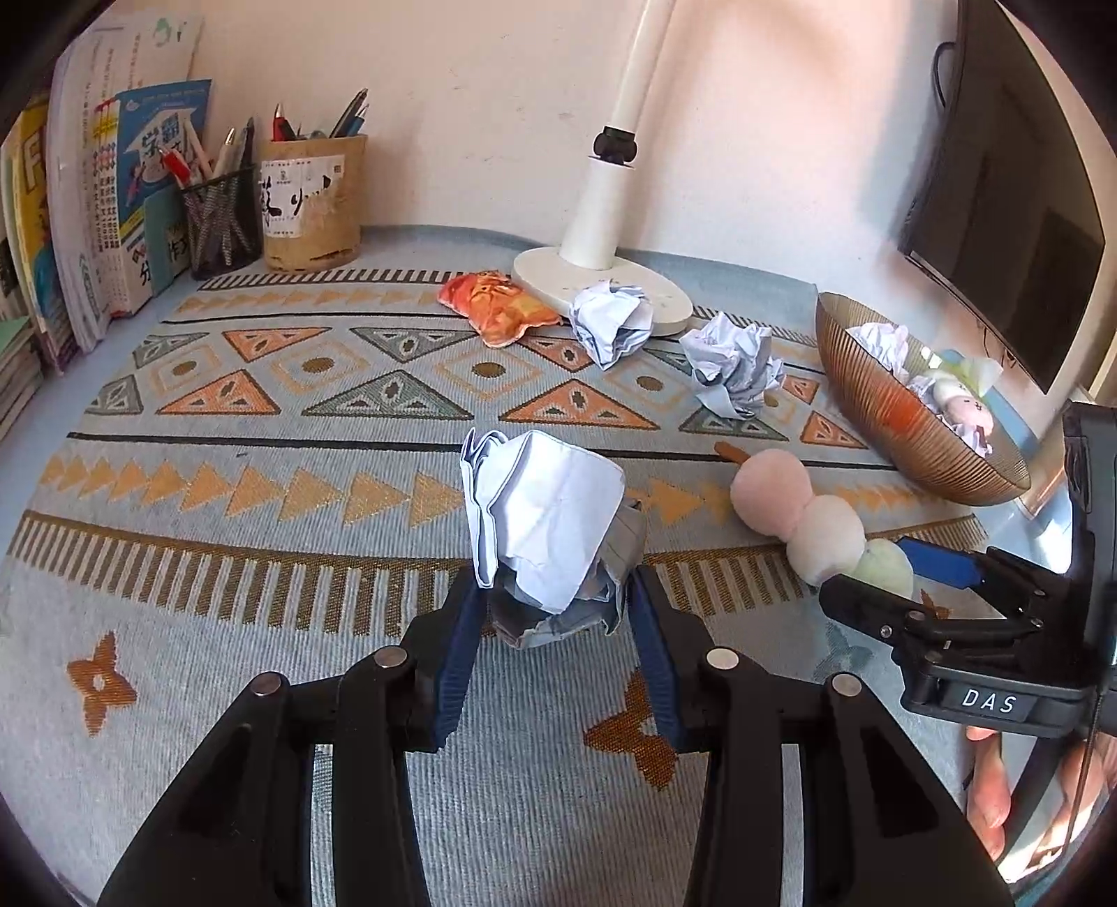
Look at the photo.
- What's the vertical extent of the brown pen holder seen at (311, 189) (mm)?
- 110mm
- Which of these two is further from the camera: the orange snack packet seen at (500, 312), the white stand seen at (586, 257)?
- the white stand
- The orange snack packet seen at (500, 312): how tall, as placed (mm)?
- 25mm
